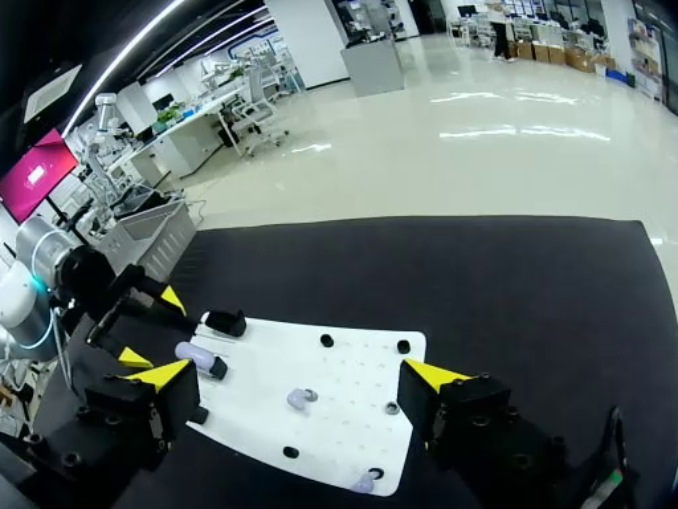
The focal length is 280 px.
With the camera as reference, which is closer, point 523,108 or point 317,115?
point 523,108

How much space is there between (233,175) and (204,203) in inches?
17.79

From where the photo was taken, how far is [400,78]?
3.10 m

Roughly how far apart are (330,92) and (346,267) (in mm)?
4539

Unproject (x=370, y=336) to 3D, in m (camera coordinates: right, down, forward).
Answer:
(0.033, 0.083, 0.279)

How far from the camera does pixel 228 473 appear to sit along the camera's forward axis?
202mm

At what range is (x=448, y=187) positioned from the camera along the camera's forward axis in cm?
154.6

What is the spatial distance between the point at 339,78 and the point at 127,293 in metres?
4.99

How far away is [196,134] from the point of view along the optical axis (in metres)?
3.21

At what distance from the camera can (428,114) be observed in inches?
92.99

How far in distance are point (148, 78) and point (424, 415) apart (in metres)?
6.72

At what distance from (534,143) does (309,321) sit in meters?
2.19

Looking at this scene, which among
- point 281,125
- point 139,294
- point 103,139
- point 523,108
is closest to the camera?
point 139,294

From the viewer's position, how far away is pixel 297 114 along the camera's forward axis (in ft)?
11.77

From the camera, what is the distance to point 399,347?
0.843 ft

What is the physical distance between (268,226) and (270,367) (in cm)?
26.9

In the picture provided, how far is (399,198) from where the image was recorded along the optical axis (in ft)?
5.31

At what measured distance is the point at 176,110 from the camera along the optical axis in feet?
10.93

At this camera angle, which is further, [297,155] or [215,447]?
[297,155]

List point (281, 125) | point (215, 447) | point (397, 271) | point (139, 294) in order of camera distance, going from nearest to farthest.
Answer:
1. point (215, 447)
2. point (397, 271)
3. point (139, 294)
4. point (281, 125)

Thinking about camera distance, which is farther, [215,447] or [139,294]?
[139,294]

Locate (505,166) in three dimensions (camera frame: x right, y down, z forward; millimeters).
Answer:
(1085, -572, 1520)

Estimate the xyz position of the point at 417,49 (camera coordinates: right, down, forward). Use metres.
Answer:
(1.753, -4.212, 4.490)
